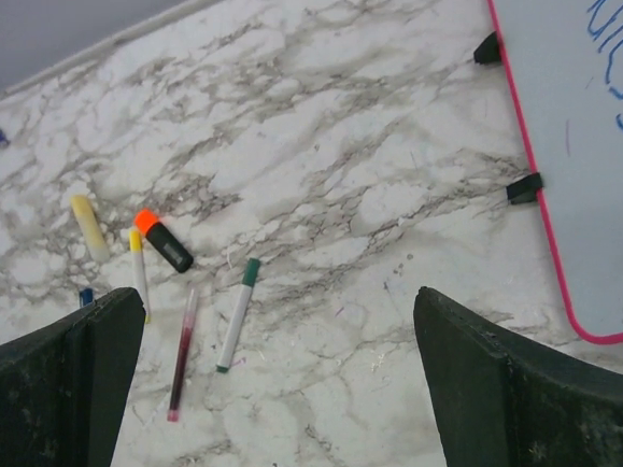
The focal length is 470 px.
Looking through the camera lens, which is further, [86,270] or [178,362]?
[86,270]

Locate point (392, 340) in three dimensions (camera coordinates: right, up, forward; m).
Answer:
(0.072, -0.096, 0.422)

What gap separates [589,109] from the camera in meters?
0.349

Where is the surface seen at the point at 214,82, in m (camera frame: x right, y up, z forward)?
(-0.130, 0.202, 0.624)

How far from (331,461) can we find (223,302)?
195 mm

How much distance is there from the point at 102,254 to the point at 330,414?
35.9 centimetres

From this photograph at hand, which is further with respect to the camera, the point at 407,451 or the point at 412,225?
the point at 412,225

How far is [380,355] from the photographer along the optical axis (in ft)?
1.385

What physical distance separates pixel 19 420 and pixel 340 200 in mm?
422

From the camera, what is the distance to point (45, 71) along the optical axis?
0.802 metres

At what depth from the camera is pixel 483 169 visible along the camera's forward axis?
1.445 feet

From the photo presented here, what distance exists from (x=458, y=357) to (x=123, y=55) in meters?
0.768

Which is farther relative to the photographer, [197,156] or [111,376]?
[197,156]

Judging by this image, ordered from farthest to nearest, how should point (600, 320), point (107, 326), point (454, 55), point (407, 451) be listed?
point (454, 55)
point (407, 451)
point (600, 320)
point (107, 326)

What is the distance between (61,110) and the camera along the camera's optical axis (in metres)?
0.749

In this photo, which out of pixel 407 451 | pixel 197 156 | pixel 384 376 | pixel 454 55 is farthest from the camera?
pixel 197 156

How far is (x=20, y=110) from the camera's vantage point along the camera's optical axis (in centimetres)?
80.0

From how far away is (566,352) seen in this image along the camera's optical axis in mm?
367

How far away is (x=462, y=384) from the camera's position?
10.8 cm

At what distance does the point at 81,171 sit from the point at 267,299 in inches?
15.16

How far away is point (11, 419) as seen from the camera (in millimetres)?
79

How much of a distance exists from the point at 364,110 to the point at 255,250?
0.635 ft

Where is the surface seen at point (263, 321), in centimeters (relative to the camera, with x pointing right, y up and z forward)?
(-5.0, -9.0, 47.9)
